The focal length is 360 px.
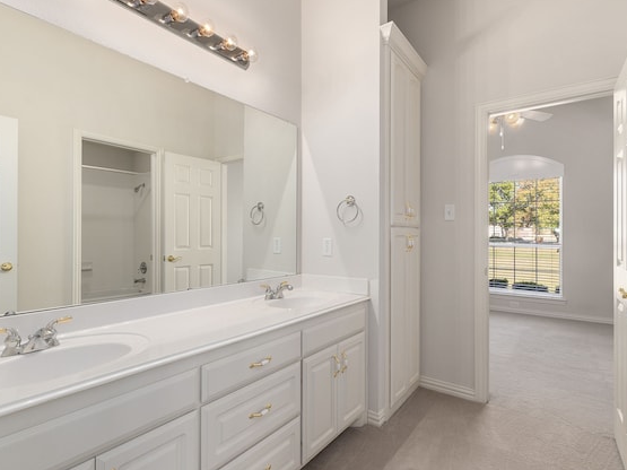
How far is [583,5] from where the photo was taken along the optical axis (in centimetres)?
232

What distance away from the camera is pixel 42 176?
1302 mm

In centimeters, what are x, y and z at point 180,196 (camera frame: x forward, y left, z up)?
(180, 68, 20)

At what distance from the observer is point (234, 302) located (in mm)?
2037

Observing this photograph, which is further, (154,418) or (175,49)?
(175,49)

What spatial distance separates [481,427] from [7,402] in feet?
8.03

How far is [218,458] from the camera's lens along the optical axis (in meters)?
1.26

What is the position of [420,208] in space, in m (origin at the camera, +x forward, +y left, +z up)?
(2.90, -0.86, 0.21)

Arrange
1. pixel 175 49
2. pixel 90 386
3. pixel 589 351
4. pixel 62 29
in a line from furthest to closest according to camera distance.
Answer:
pixel 589 351
pixel 175 49
pixel 62 29
pixel 90 386

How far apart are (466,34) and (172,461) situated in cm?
318

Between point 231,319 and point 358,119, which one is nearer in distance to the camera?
point 231,319

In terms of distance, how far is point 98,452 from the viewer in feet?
3.08

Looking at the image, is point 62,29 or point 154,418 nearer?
point 154,418

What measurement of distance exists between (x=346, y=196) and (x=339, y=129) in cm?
45

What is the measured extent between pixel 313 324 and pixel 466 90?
214 centimetres

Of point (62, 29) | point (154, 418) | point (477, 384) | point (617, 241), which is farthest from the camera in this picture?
point (477, 384)

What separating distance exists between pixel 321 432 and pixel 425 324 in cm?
138

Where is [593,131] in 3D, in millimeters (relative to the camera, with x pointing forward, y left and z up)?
(4952, -3756, 1389)

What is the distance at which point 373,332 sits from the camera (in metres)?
2.27

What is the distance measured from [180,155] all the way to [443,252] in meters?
2.03

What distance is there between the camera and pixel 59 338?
4.17ft

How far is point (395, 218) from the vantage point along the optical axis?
240cm

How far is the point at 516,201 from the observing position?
5840 mm
